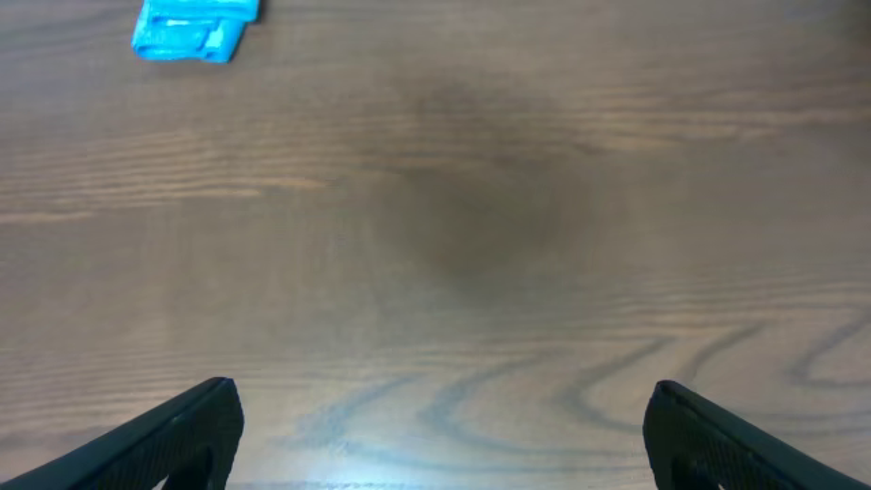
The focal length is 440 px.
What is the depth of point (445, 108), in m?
0.44
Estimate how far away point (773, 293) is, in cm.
38.5
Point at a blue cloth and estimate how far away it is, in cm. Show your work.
Position in the image: (188, 29)
Edges: (135, 31), (242, 31)
Size in the image = 242 - 135 = 107 px
Actual size ≈ 10.5 cm
Distance from the camera = focal length × actual size / size in the image = 440 × 10.5 / 107 = 43.2 cm
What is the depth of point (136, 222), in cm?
41.1
